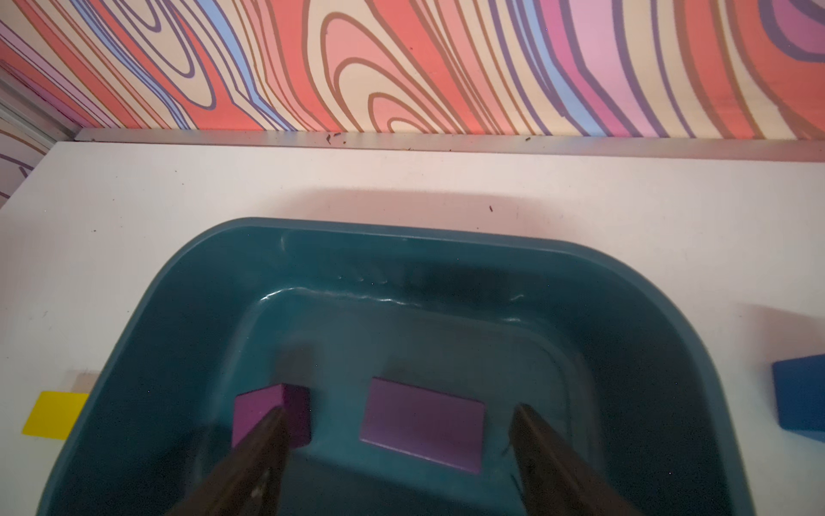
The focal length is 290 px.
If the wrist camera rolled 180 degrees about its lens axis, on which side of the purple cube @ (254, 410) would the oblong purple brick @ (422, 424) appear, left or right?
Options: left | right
left
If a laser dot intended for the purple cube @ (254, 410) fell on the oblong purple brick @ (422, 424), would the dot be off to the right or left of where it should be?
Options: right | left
right
